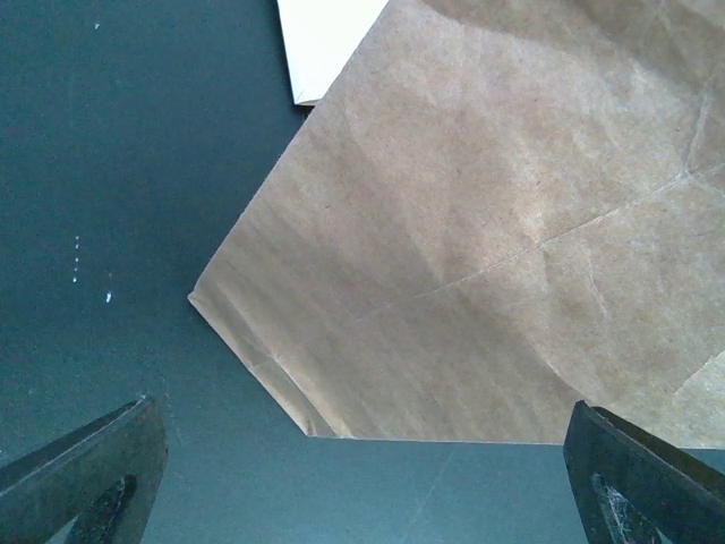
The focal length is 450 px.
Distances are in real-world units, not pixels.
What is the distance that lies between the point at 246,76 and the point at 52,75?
135 mm

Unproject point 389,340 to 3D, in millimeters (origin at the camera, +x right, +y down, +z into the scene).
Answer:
(9, 24, 163)

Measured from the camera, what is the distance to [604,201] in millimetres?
85

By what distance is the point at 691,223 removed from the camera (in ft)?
0.254

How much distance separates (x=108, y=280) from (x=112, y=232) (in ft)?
0.104

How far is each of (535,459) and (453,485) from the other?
0.288 feet

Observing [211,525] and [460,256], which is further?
[211,525]

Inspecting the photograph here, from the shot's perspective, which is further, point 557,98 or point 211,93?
point 211,93

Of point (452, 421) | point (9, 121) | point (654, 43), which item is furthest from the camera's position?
point (9, 121)

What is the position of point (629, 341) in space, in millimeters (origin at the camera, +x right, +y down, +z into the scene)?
(58, 15, 97)

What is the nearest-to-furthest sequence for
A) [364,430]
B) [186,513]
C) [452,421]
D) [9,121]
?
[452,421], [364,430], [186,513], [9,121]

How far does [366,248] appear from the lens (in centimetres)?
13.9

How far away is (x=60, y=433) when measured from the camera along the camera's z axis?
0.231 meters

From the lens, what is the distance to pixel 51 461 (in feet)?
0.215

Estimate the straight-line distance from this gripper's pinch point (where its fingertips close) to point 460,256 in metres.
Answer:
0.049

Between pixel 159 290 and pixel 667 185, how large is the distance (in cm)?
27.2

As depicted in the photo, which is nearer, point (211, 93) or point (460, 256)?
point (460, 256)

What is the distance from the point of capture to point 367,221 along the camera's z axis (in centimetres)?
13.1

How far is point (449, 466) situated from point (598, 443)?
0.272m

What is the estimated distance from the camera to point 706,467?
64 mm

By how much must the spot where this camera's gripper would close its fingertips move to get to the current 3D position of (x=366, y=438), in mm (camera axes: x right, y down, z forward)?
(1, 48, 126)

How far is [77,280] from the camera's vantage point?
259 millimetres

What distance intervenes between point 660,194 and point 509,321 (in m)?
0.049

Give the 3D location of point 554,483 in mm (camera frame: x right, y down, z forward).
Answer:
(160, 175, 370)

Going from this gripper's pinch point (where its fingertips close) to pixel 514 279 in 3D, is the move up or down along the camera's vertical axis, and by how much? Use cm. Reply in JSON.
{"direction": "up", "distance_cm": 3.2}

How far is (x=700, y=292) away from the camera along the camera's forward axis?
0.082 m

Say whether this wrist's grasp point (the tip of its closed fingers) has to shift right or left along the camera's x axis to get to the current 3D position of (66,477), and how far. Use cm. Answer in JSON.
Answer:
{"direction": "left", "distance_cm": 4.5}
